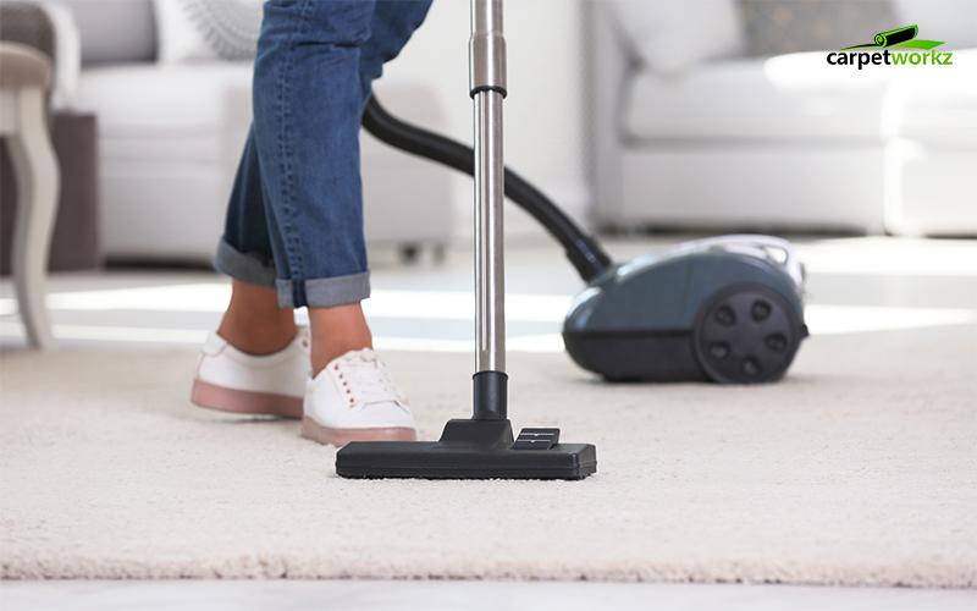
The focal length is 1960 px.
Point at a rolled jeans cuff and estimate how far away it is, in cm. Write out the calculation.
Location: (324, 291)
Edges: (279, 296), (369, 286)
Apparent size = sqrt((369 - 279)^2 + (296 - 286)^2) = 91 px
Real size: about 10.4 cm
Depth = focal length * real size / apparent size = 1960 * 10.4 / 91 = 224.0 cm
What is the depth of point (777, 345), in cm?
260.3
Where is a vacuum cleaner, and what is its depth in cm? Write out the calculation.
Location: (652, 291)
Edges: (363, 122), (791, 357)
Apparent size = sqrt((791 - 363)^2 + (357 - 122)^2) = 488 px
Real size: about 65.3 cm
Depth = focal length * real size / apparent size = 1960 * 65.3 / 488 = 262.3 cm
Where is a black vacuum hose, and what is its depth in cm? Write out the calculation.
Location: (514, 183)
Edges: (368, 105), (610, 262)
Apparent size = sqrt((610 - 368)^2 + (262 - 105)^2) = 288 px
Real size: about 38.9 cm
Depth = focal length * real size / apparent size = 1960 * 38.9 / 288 = 264.7 cm
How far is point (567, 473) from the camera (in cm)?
203.0
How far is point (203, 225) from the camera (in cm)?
466.2
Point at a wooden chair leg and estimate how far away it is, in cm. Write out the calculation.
Location: (32, 212)
Edges: (32, 89), (34, 346)
Apparent size = sqrt((34 - 32)^2 + (346 - 89)^2) = 257 px
Real size: about 42.4 cm
Depth = focal length * real size / apparent size = 1960 * 42.4 / 257 = 323.4 cm
